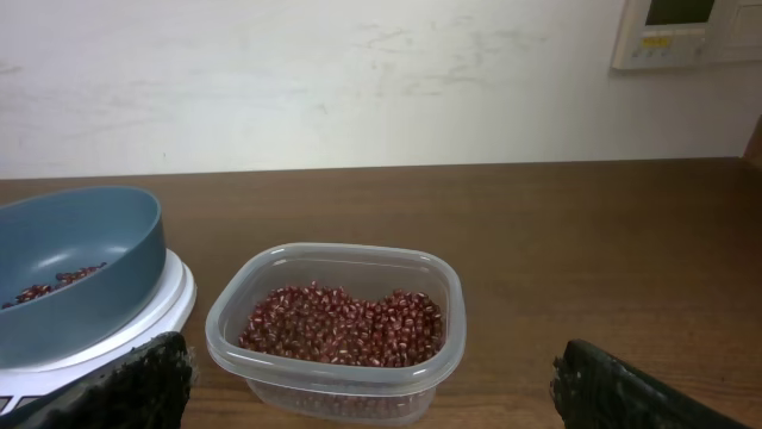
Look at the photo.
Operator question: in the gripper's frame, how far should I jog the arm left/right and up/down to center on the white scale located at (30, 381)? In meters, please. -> left 0.241 meters and down 0.145 meters
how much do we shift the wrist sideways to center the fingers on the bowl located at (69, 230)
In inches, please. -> left 11.1 inches
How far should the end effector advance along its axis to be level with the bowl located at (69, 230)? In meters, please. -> ~0.237 meters
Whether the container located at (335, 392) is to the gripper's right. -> no
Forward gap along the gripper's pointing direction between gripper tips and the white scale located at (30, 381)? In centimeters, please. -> ~11.9 centimeters
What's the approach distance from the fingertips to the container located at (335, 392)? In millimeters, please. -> ~72 millimeters
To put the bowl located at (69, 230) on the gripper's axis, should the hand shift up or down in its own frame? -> down
